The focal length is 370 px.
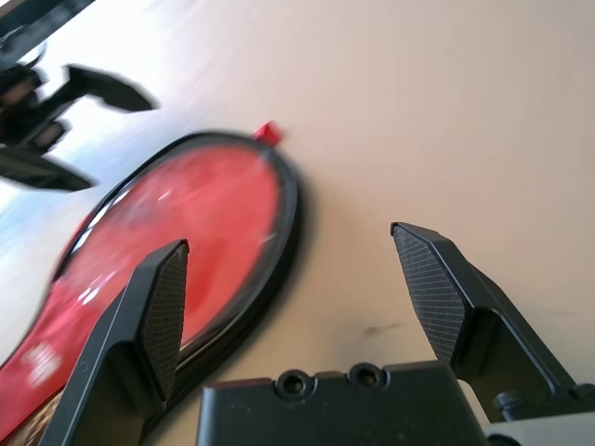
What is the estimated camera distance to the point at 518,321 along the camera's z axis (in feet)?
0.26

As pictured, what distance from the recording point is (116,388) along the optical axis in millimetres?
79

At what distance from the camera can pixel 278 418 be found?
5.7 cm

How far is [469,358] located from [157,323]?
0.08m

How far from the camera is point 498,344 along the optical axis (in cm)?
8.1

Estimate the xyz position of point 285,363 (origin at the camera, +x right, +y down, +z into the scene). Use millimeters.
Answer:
(-4, 76, 196)

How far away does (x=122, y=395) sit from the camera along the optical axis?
0.08 meters

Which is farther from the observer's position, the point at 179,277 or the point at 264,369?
the point at 264,369

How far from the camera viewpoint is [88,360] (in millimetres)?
75

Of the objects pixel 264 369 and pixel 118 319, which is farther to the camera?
pixel 264 369

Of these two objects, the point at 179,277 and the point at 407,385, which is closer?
the point at 407,385

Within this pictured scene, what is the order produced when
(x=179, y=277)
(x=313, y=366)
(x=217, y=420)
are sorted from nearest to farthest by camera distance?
(x=217, y=420)
(x=179, y=277)
(x=313, y=366)

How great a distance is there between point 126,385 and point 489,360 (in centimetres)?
8.5

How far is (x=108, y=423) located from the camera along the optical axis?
0.241ft

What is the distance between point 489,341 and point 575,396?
0.02m

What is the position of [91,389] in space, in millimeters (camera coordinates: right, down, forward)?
(-38, 32, 69)

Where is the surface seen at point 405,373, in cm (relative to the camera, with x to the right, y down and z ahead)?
(2.0, 2.7, 6.4)

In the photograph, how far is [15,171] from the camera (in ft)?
0.75

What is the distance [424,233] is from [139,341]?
87mm

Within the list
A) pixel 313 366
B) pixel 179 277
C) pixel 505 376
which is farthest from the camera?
pixel 313 366

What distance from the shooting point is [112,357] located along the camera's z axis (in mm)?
78

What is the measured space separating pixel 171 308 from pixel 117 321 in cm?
2.3
